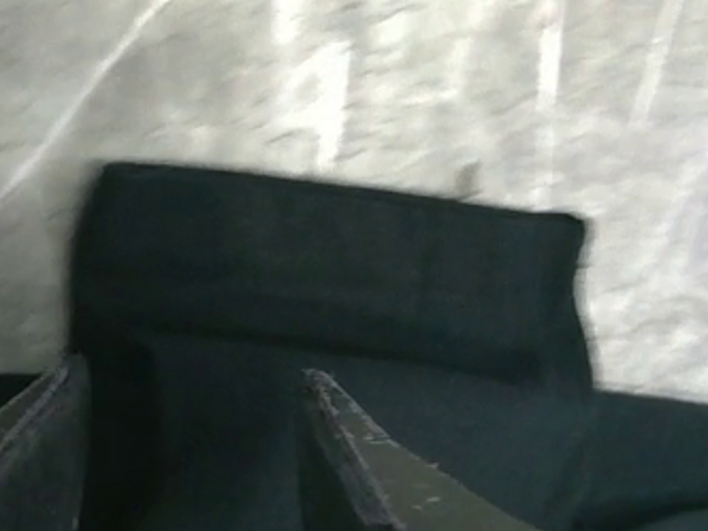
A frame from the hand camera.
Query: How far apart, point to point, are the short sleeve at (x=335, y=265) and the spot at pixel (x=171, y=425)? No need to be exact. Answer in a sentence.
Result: The 3D distance between the short sleeve at (x=335, y=265) and the spot at pixel (x=171, y=425) comes to 60 millimeters.
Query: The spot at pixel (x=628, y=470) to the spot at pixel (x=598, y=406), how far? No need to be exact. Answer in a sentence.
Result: The estimated distance from the spot at pixel (x=598, y=406) to the spot at pixel (x=628, y=470) is 45 millimeters.
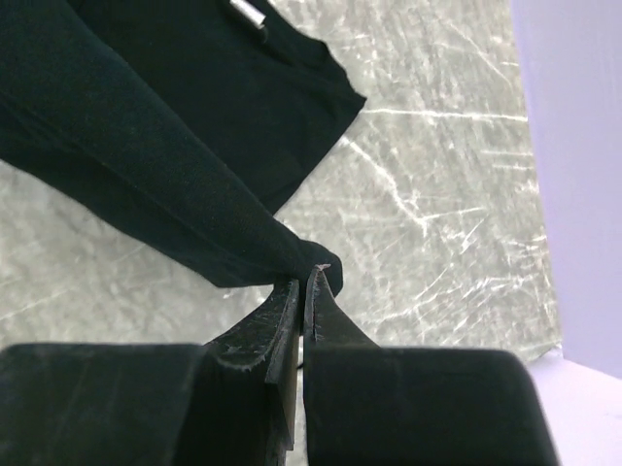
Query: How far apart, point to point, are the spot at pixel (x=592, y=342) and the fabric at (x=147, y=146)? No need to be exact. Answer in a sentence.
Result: The 3D distance between the spot at pixel (x=592, y=342) and the fabric at (x=147, y=146) comes to 614 millimeters.
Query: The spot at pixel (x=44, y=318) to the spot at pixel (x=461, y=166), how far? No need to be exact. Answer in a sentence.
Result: The estimated distance from the spot at pixel (x=461, y=166) to the spot at pixel (x=44, y=318) is 439 millimeters.
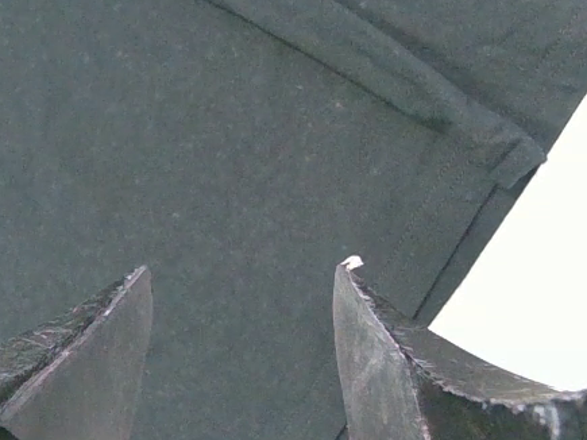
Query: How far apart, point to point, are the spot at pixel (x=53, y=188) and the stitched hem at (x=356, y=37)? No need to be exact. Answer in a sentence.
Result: The 3D distance between the spot at pixel (x=53, y=188) and the stitched hem at (x=356, y=37) comes to 169 millimeters.
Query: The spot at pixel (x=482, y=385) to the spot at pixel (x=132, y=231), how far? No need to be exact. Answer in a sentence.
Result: The estimated distance from the spot at pixel (x=132, y=231) to the spot at pixel (x=482, y=385) is 216 millimeters.
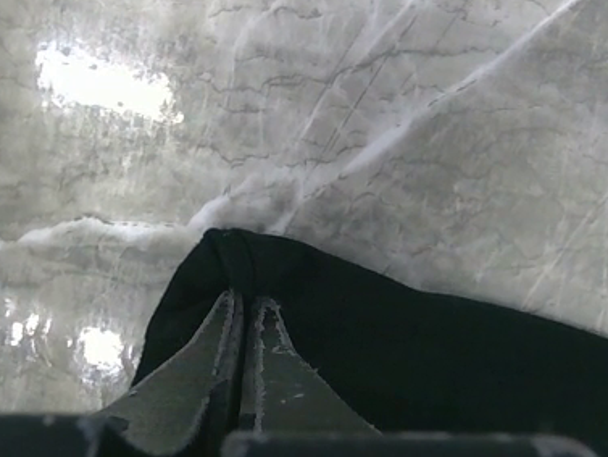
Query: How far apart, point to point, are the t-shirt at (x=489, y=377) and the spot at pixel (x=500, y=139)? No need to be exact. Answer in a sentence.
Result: The 3D distance between the t-shirt at (x=489, y=377) and the spot at pixel (x=500, y=139) comes to 65 millimeters.
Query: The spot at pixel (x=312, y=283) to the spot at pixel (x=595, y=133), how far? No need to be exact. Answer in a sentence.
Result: The estimated distance from the spot at pixel (x=595, y=133) to the spot at pixel (x=312, y=283) is 82 millimeters.
